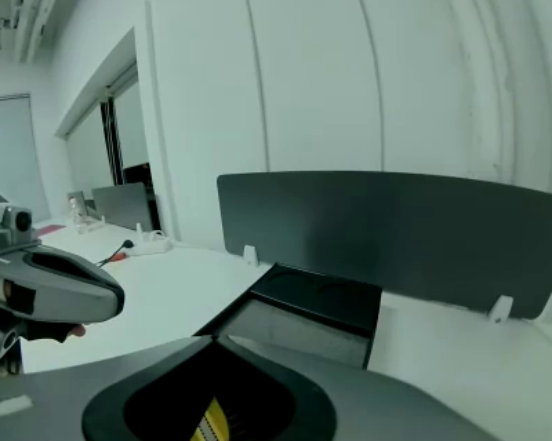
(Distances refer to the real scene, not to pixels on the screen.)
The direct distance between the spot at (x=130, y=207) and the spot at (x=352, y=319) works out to 101 centimetres.
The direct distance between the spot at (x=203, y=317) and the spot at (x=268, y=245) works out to 25 centimetres.
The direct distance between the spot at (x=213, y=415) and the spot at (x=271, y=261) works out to 39 centimetres.
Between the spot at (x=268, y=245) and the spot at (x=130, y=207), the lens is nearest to the spot at (x=268, y=245).
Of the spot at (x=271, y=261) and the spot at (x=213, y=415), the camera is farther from the spot at (x=271, y=261).
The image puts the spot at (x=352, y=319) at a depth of 28 centimetres.
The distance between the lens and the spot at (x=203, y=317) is 36 centimetres.
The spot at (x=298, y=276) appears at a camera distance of 38 centimetres.
